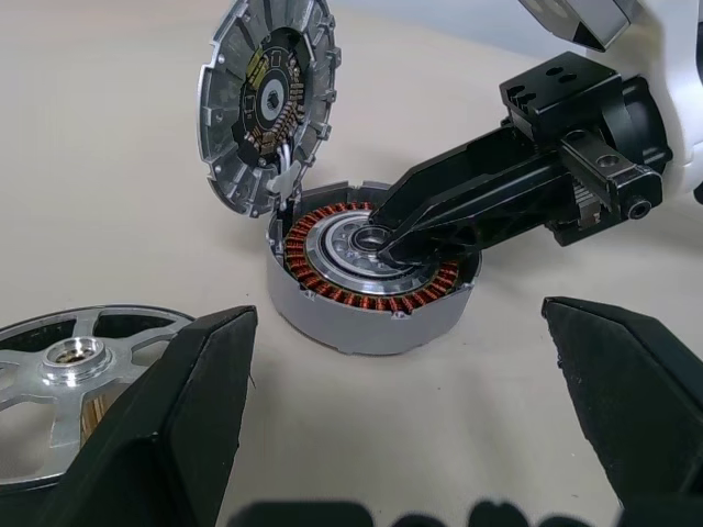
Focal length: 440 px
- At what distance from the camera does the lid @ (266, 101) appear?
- 5.8 inches.
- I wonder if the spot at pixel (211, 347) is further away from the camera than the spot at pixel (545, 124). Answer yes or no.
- No.
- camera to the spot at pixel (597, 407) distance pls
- 3.2 inches.
